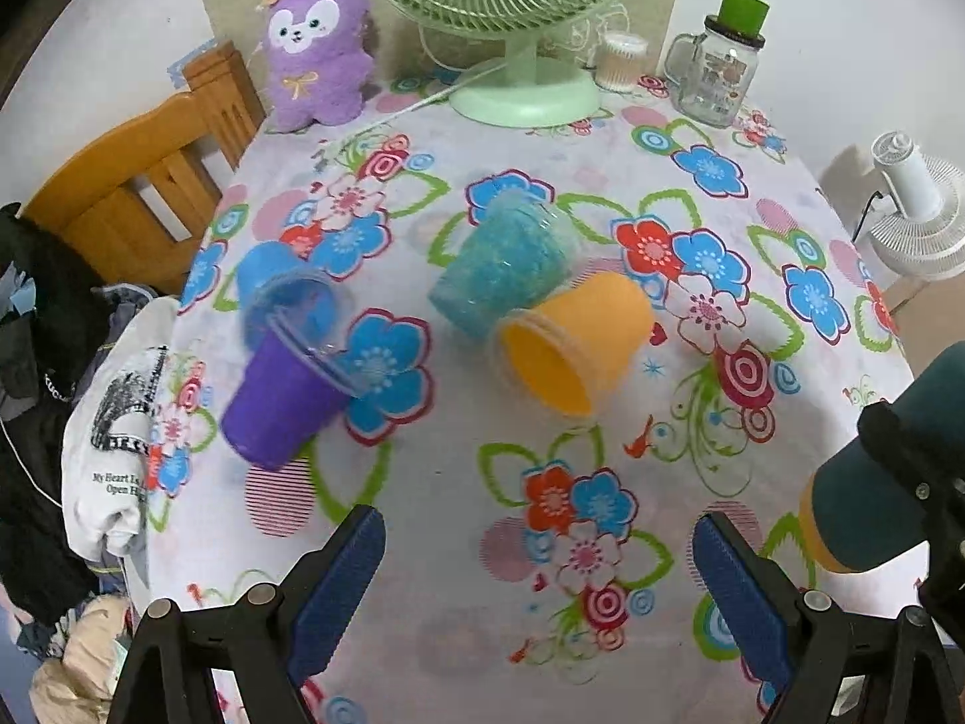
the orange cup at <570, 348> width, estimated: 61 millimetres
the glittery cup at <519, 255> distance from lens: 222 millimetres
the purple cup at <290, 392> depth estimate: 192 millimetres
